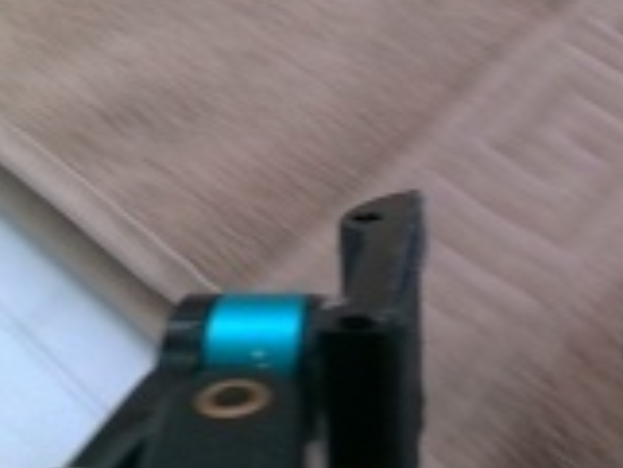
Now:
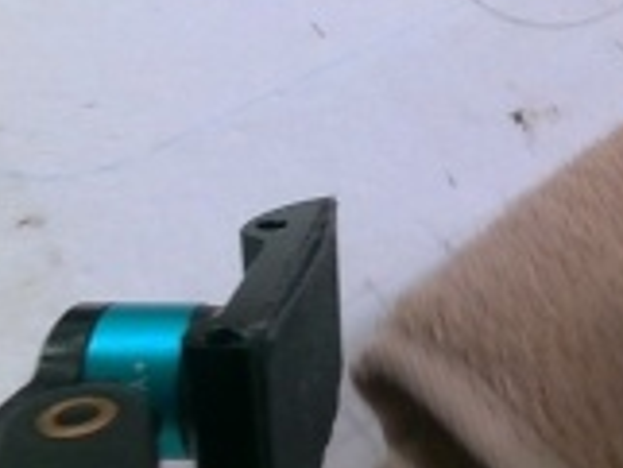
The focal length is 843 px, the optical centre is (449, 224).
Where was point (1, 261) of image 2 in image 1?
out of view
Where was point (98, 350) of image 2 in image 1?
on the gripper
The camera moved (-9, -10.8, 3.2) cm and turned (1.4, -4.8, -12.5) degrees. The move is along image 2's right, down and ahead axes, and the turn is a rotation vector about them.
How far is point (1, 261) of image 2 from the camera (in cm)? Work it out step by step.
Match in image 1: out of view, so can't triangulate
Depth by eye ~ 17.0 cm
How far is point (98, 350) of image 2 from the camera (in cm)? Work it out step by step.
Match in image 1: it moves with the camera, so can't triangulate
Depth by eye ~ 7.9 cm
